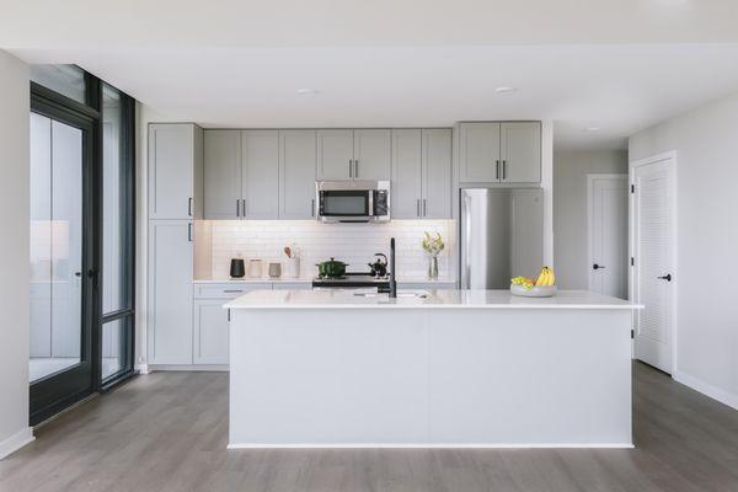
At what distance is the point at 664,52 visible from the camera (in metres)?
3.50

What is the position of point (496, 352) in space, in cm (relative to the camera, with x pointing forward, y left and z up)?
(361, -79, -66)

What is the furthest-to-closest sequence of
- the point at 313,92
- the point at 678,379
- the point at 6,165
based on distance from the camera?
1. the point at 678,379
2. the point at 313,92
3. the point at 6,165

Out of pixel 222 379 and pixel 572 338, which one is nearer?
pixel 572 338

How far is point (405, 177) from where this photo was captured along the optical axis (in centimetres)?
585

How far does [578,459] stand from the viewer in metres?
3.39

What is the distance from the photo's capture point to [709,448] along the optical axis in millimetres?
3576

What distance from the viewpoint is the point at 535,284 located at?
3.94m

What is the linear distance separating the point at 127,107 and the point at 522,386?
427 cm

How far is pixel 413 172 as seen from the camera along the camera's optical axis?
5.85 metres

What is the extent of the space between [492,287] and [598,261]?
2572 millimetres

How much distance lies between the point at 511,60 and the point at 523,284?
1.47 metres

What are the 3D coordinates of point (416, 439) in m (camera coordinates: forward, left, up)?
(3.60, -0.29, -1.20)

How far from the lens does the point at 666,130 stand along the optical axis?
5.53 meters

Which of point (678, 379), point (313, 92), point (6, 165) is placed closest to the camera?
point (6, 165)

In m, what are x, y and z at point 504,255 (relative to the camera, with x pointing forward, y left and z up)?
(5.38, -1.26, -0.09)

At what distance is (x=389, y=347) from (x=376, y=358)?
104 mm

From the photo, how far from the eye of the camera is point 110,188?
516cm

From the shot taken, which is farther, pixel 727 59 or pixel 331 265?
pixel 331 265

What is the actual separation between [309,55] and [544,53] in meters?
1.44

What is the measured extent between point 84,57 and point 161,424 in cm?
247

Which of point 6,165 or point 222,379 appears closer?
point 6,165

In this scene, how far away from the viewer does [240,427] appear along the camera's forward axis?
3604mm
